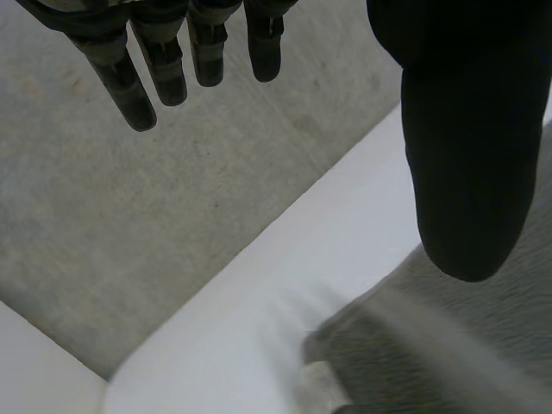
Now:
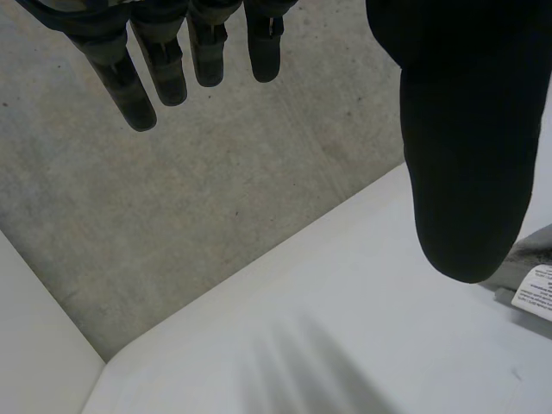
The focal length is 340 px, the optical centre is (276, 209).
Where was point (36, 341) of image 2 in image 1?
[27, 380]
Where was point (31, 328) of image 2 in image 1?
[18, 367]
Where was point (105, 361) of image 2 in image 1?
[106, 380]
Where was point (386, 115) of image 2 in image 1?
[353, 78]
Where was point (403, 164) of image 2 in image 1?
[377, 127]
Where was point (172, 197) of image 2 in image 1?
[145, 200]
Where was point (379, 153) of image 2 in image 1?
[351, 119]
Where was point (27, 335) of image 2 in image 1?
[15, 376]
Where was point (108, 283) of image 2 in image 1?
[93, 301]
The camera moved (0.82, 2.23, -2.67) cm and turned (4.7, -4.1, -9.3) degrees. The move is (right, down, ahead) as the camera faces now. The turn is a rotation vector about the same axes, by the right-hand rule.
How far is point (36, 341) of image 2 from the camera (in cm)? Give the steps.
Match in image 1: (27, 380)
Lens distortion: small
With the camera's turn undone = (27, 380) rotated by (-4.7, 4.1, 9.3) degrees = (28, 365)
Parallax in y = 365 - 341 = 24 px
Pixels from centre = 365 - 209 = 156 px
Depth = (focal length × move down - pixels from centre × move ahead) / parallax = (340 × 2.23 - 156 × (-2.67)) / 24 = (758.2 - (-416.52)) / 24 = 1174.72 / 24 = 48.9 cm
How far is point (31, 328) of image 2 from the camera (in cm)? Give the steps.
Match in image 1: (18, 367)
Lens distortion: small
With the camera's turn undone = (18, 367) rotated by (-4.7, 4.1, 9.3) degrees = (23, 351)
Parallax in y = 351 - 328 = 23 px
Pixels from centre = 351 - 209 = 142 px
Depth = (focal length × move down - pixels from centre × move ahead) / parallax = (340 × 2.23 - 142 × (-2.67)) / 23 = (758.2 - (-379.14)) / 23 = 1137.34 / 23 = 49.4 cm
